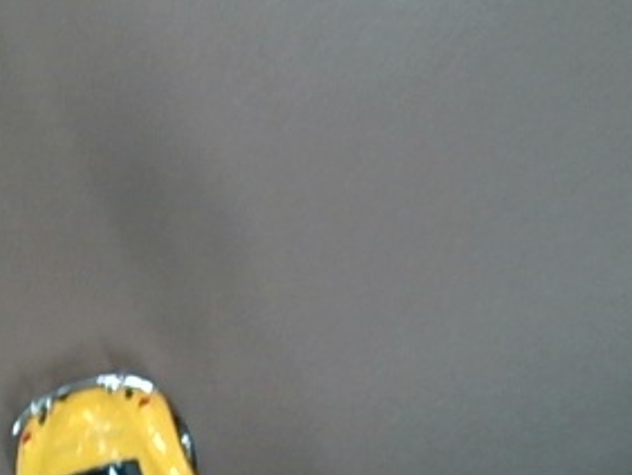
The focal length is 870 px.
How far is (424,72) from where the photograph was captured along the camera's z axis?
0.234 m

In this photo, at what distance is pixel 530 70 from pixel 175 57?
9.2cm

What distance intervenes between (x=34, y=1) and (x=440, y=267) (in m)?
0.129

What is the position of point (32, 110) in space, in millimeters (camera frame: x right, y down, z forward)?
(-76, -34, 225)

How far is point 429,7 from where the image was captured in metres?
0.233

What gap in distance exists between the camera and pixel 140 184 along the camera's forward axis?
229 mm

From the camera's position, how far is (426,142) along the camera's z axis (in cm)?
23.5

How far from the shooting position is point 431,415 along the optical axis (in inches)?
9.41

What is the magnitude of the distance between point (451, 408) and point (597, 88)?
92mm

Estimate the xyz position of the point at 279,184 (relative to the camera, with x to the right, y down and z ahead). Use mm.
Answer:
(-10, -14, 232)

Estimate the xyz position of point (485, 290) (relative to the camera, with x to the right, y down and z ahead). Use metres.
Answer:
(0.044, 0.014, 0.238)

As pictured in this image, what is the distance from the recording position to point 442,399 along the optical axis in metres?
0.239

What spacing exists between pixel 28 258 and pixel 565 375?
0.484ft

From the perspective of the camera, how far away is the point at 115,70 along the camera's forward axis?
226mm

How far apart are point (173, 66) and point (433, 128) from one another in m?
0.070

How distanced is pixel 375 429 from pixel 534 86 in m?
0.100

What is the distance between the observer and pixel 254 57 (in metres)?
0.230

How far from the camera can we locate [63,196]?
0.745ft
